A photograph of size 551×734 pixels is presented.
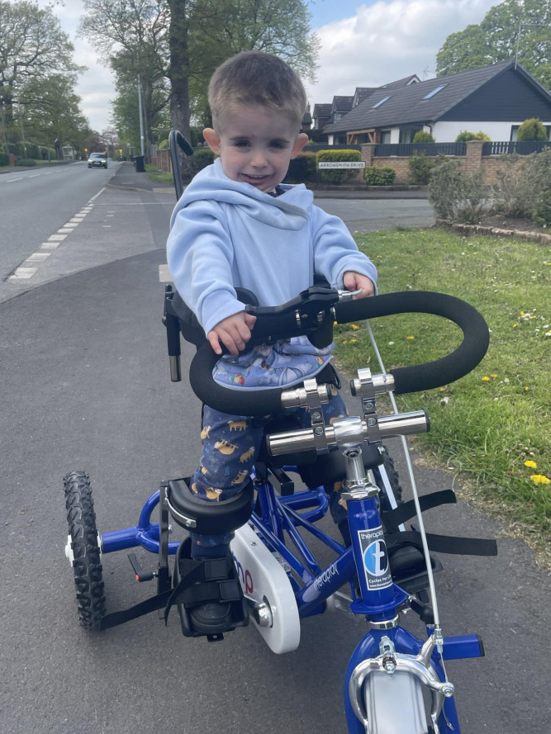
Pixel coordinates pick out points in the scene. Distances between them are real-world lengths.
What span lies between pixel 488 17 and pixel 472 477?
3227 inches

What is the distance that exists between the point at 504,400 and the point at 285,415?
249 centimetres

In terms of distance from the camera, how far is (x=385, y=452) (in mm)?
2298

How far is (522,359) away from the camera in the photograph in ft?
15.1

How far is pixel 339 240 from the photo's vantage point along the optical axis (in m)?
1.97

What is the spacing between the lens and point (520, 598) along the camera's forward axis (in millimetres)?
2510

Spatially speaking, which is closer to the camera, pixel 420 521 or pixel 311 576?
pixel 420 521

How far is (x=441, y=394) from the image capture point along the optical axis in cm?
418

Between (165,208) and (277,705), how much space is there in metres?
18.1

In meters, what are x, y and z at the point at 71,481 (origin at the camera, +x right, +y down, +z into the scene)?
(-0.84, 0.47, 2.58)

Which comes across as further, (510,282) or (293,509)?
(510,282)

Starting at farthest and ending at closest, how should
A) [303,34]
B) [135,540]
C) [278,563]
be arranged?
1. [303,34]
2. [135,540]
3. [278,563]

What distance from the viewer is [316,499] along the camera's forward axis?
2.67 meters

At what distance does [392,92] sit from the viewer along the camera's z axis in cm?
4966

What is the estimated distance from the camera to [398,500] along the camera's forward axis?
248 centimetres

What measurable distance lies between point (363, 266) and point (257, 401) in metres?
0.72

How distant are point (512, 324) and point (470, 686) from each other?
377 centimetres

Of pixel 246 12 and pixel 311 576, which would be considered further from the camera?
pixel 246 12

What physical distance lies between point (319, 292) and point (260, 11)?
32996mm

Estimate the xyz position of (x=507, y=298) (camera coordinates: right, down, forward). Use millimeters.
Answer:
(2268, -671, 6092)

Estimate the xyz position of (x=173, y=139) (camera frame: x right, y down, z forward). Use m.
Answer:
(-0.37, -0.83, 2.26)

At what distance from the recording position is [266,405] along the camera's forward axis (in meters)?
1.30

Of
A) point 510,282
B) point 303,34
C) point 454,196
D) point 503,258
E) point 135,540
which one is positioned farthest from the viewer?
point 303,34
